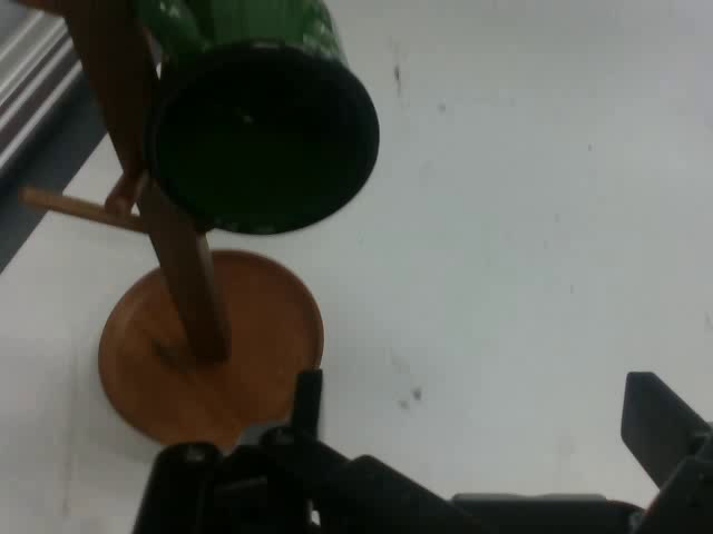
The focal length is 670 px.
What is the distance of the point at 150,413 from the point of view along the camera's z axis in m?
0.44

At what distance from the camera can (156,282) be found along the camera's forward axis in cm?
49.6

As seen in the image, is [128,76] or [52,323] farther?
[52,323]

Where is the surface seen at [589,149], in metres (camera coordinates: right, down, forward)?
(0.203, -0.102, 0.592)

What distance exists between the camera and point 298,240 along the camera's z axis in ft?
1.74

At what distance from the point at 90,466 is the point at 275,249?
20.0 cm

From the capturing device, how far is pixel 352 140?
0.28m

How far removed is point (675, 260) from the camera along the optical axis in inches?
20.58

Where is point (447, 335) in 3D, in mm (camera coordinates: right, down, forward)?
(64, 50, 482)

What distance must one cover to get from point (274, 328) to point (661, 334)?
0.28 m

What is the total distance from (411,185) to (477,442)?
227 mm

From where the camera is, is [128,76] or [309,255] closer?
[128,76]

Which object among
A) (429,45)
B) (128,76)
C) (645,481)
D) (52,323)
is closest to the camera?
(128,76)

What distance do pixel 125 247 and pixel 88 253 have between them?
28 mm

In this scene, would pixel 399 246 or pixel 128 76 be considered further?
pixel 399 246

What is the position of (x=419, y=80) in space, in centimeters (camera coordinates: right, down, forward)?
(5.9, -17.8, 64.5)

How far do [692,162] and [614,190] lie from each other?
8.0cm

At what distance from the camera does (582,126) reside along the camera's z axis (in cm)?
60.9

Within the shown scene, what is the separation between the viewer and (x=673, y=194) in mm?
562

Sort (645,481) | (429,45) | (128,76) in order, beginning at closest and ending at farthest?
(128,76) → (645,481) → (429,45)

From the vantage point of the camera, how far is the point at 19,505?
412 millimetres

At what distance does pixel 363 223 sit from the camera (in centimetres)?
54.3

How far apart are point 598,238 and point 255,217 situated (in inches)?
13.54
